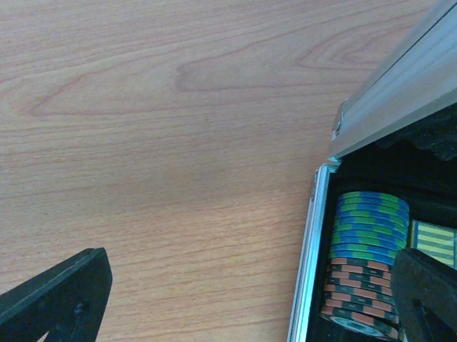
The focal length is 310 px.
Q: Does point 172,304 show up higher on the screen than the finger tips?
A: No.
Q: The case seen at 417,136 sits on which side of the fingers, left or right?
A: Right.
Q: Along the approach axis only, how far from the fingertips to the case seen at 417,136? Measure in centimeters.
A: 6.7 centimeters.
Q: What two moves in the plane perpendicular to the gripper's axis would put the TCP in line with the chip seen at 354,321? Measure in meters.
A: Right by 0.051 meters, down by 0.066 meters.
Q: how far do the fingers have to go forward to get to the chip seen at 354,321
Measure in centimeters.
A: 3.1 centimeters.
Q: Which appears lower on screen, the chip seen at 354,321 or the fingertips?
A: The chip seen at 354,321.
